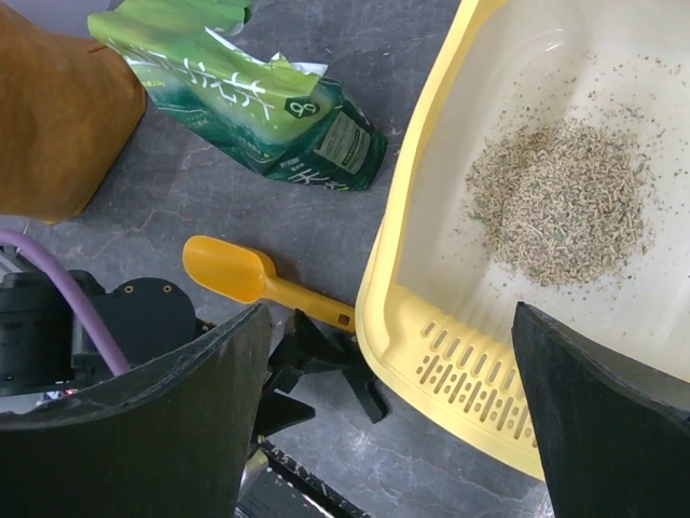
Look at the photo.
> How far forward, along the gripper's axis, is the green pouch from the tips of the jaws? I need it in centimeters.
~23.3 cm
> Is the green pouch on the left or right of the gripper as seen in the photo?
left
